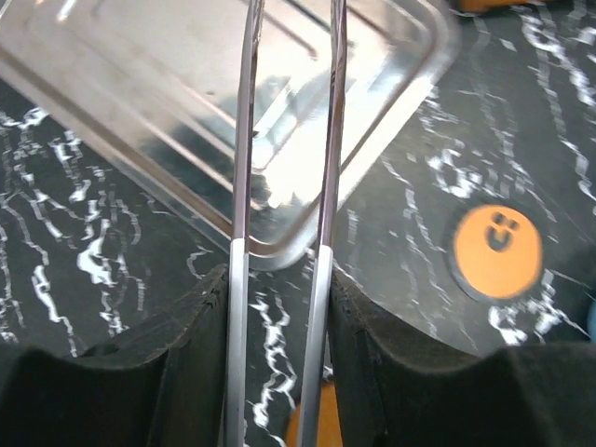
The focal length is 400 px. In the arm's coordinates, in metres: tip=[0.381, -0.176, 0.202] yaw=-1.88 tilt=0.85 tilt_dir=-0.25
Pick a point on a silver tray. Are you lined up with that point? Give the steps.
Silver tray: pixel (126, 64)
Spot straight below the gripper: (295, 242)
Gap right in the image: about -0.144 m
Gap up in the image: about 0.148 m
Image right, in the arm's axes = (cos(yaw), sin(yaw)) = (cos(-1.88), sin(-1.88)) = (-0.304, -0.953)
Image up, in the arm's axes = (-sin(yaw), cos(yaw)) = (0.953, -0.304)
Move = gap right * image right + gap up * image up = -0.144 * (-0.304, -0.953) + 0.148 * (0.953, -0.304) = (0.185, 0.092) m
Goal = tip + move = (0.381, -0.176) + (0.185, 0.092) = (0.566, -0.084) m
Distance to move = sqrt(0.185^2 + 0.092^2) = 0.207 m
Lined up (within 0.02 m)? 0.207 >= 0.02, so no
